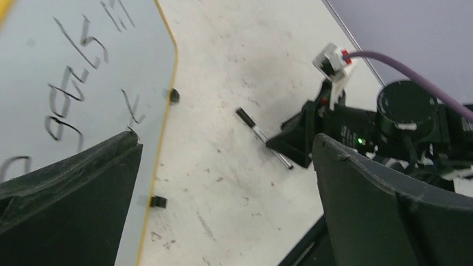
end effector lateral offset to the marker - 1.4 cm right
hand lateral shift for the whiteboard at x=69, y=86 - 12.0 cm left
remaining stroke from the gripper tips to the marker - 23.5 cm
